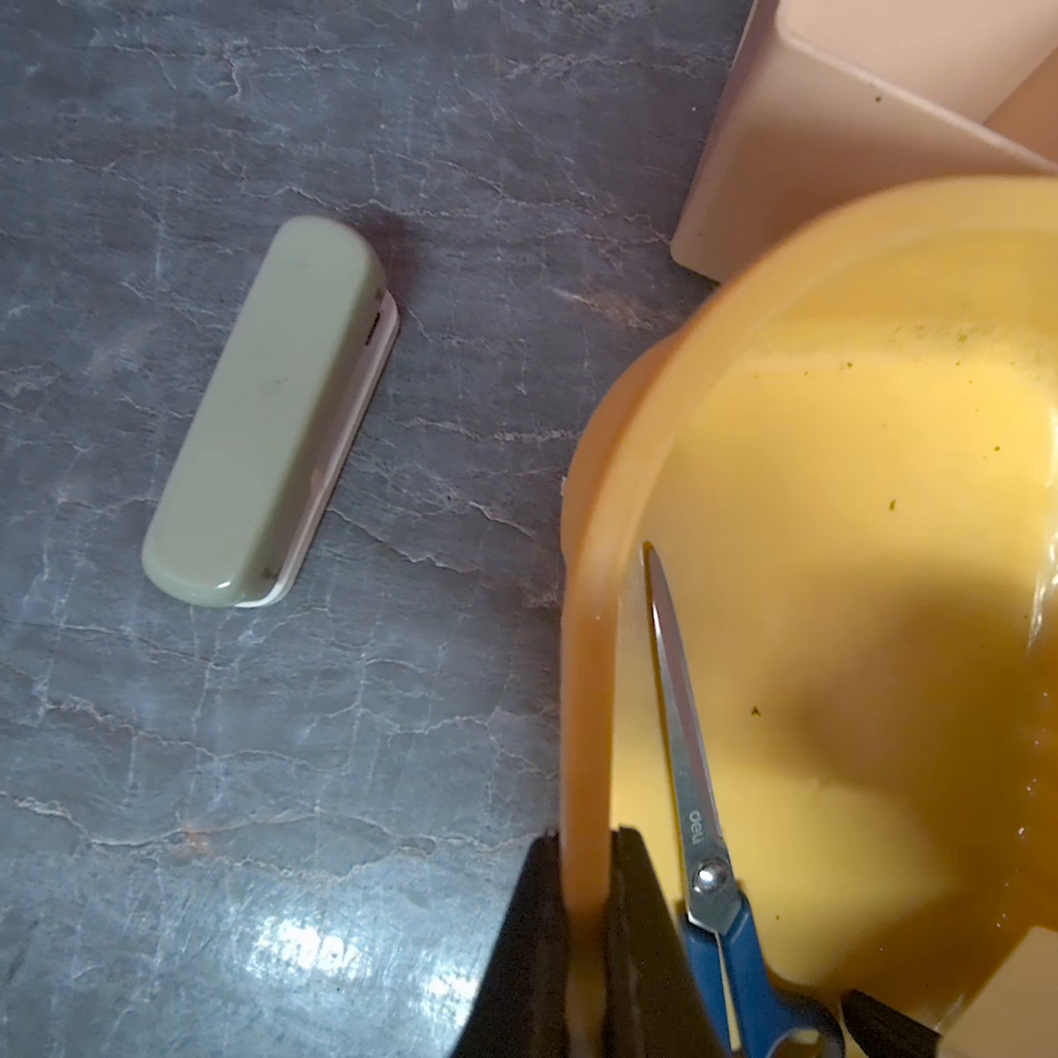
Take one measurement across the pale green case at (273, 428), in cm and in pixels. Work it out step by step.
True size ≈ 10.2 cm
Edges: (198, 604), (357, 235)
Apparent size = √((357 − 198)² + (604 − 235)²) = 402 px
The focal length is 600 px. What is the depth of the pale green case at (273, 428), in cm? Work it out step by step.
Distance from the camera = focal length × true size ÷ apparent size = 600 × 10.2 ÷ 402 = 15.2 cm
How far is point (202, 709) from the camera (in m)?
0.181
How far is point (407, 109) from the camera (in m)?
0.216
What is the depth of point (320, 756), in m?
0.184
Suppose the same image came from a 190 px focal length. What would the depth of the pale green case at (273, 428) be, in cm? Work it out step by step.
Distance from the camera = focal length × true size ÷ apparent size = 190 × 10.2 ÷ 402 = 4.8 cm
